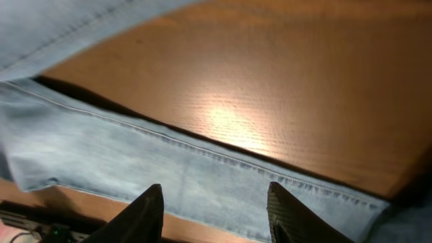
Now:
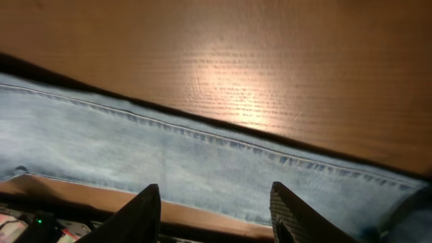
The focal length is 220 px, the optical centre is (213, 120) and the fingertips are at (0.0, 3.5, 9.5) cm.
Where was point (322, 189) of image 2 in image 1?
[311, 207]
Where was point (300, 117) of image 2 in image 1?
[293, 146]
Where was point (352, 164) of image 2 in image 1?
[332, 185]
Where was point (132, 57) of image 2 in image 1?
[175, 95]
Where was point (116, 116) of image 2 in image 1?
[153, 137]
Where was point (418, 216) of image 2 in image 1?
[384, 229]
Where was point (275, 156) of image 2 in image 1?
[274, 176]
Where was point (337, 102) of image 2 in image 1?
[319, 136]
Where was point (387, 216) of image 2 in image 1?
[365, 234]
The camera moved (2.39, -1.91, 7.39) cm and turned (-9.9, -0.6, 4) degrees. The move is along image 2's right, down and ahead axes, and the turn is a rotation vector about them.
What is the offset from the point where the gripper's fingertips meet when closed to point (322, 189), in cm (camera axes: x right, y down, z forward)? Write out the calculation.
Match in image 1: (311, 207)
Lens distortion: small
Without the rotation = (311, 207) rotated by (9.9, 0.6, -4) degrees = (313, 159)
Shift in y = 159 - 189 = -30 px
Pixels from centre = 159 - 120 = 39 px
Depth = (focal length · move down - pixels from centre · move ahead) / shift = (220 · (-1.91) - 39 · 7.39) / (-30) = (-420.2 - 288.21) / (-30) = -708.41 / (-30) = 23.6 cm
Right of the camera = (x - centre x) · depth / focal length = (322 - 213) · 23.6 / 220 = 11.7 cm
Down from the camera = (y - centre y) · depth / focal length = (189 - 120) · 23.6 / 220 = 7.4 cm
Offset = (right, down, depth) - fingertips = (11.7, 7.4, 23.6) - (0.0, 3.5, 9.5) = (11.7, 3.9, 14.1) cm
Is that point where the fingertips would close? no
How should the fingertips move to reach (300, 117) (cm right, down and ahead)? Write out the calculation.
Match in image 1: (293, 146)
Lens distortion: small, but the parallax is too slight for a reliable depth
Estimated depth ≈ 19.3 cm
Right of the camera = (x - centre x) · depth / focal length = (300 - 213) · 19.3 / 220 = 7.6 cm
Down from the camera = (y - centre y) · depth / focal length = (117 - 120) · 19.3 / 220 = -0.3 cm
Offset = (right, down, depth) - fingertips = (7.6, -0.3, 19.3) - (0.0, 3.5, 9.5) = (7.6, -3.8, 9.8) cm
Is that point where the fingertips would close? no
